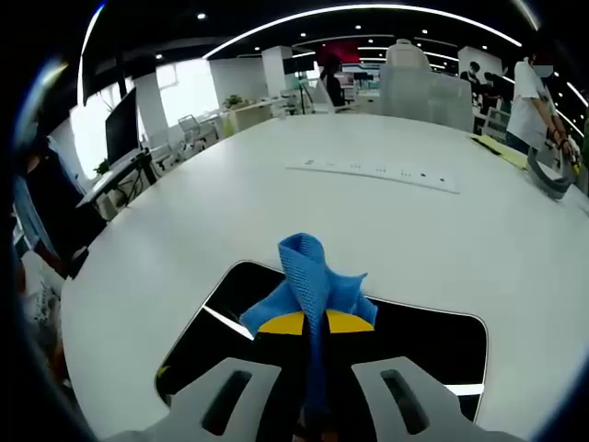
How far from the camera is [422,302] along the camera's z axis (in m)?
0.125

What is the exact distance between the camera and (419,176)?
10.65 inches

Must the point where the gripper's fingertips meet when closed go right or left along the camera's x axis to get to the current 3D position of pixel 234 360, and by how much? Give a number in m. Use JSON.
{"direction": "left", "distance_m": 0.038}

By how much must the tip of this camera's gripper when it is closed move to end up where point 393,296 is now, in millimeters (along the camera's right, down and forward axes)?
(57, 0, 8)

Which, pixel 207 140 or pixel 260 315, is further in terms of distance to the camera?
pixel 207 140

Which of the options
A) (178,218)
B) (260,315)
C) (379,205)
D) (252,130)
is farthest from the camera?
(252,130)

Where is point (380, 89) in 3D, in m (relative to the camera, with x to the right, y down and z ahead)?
(0.336, -0.618, 0.677)

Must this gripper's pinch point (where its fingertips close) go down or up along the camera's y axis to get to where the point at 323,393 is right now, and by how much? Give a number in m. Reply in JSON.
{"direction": "down", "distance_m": 0.037}

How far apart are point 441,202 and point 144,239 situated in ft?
1.501

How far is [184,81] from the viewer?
3050mm

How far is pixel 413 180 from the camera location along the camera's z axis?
26.1 centimetres

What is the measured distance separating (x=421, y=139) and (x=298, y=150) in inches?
13.15

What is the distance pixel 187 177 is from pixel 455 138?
800 millimetres

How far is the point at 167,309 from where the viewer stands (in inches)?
5.72

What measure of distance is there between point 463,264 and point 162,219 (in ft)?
1.426

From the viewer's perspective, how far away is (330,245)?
18.7 cm

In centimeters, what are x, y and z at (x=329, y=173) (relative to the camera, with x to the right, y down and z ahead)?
(3.8, -8.5, 30.5)

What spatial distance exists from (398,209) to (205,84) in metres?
5.655

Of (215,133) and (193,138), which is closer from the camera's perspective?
(193,138)

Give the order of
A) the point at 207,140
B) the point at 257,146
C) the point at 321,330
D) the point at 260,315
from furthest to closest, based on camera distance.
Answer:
the point at 207,140 > the point at 257,146 > the point at 260,315 > the point at 321,330

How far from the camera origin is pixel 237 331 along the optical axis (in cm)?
12.5

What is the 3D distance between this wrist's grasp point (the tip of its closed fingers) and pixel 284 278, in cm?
4.3

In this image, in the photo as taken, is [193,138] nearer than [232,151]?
No

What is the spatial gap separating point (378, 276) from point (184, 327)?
0.581 feet

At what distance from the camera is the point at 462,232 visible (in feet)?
0.557

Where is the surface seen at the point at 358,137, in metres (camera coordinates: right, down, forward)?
(0.134, -0.227, 0.450)

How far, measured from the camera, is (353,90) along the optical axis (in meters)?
2.075
